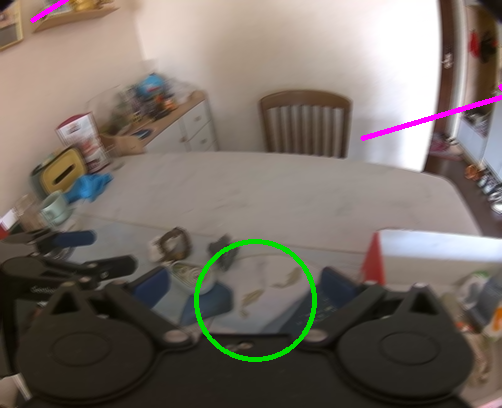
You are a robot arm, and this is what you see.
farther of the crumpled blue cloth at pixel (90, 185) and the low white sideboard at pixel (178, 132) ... the low white sideboard
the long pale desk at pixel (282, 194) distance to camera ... 478mm
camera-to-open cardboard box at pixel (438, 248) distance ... 224mm
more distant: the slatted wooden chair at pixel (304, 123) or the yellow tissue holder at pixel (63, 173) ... the slatted wooden chair
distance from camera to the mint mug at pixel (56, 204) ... 499mm
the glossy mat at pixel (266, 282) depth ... 336mm
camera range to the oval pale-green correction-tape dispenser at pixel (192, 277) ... 342mm
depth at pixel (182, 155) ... 686mm
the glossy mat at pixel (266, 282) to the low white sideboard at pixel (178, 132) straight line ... 873mm
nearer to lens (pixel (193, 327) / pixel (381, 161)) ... pixel (193, 327)
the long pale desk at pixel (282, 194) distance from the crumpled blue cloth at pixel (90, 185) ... 561mm
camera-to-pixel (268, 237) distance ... 401mm
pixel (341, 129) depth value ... 1033mm
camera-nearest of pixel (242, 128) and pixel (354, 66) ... pixel (354, 66)
